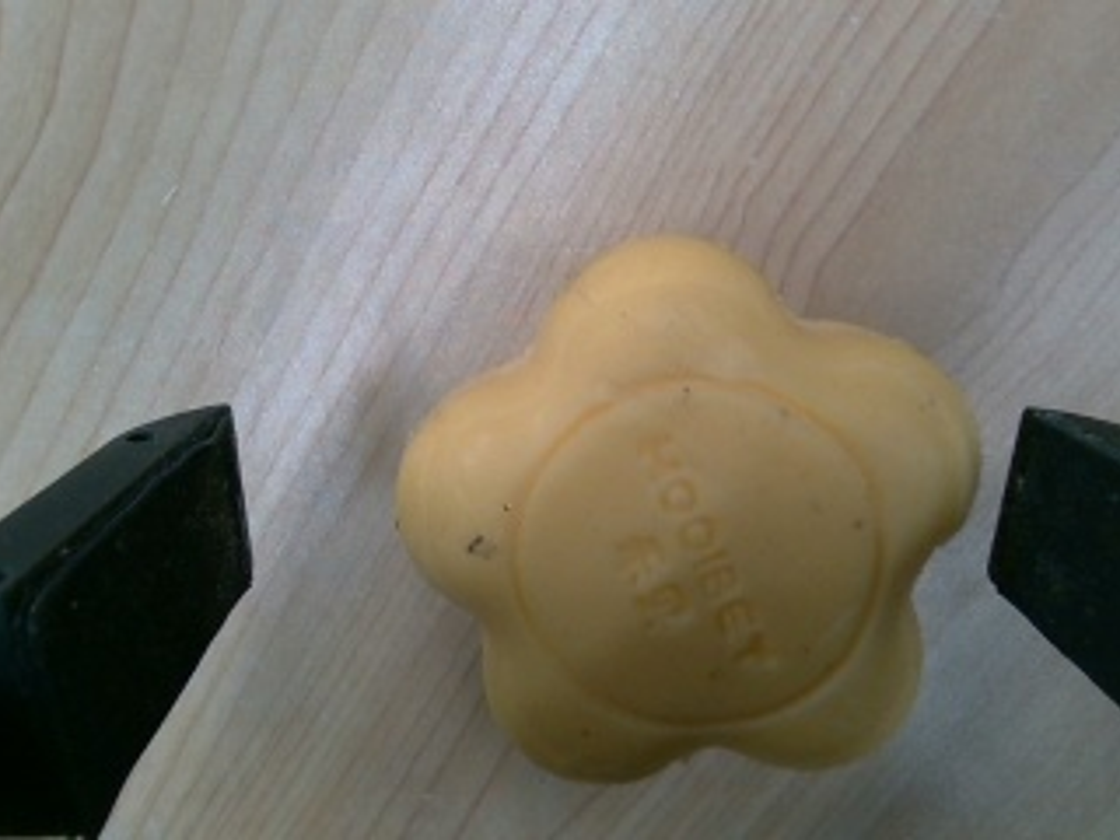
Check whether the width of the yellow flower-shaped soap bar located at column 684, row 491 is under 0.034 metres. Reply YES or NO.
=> NO.
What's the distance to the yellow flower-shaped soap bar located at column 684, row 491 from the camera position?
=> That's 7.9 centimetres.
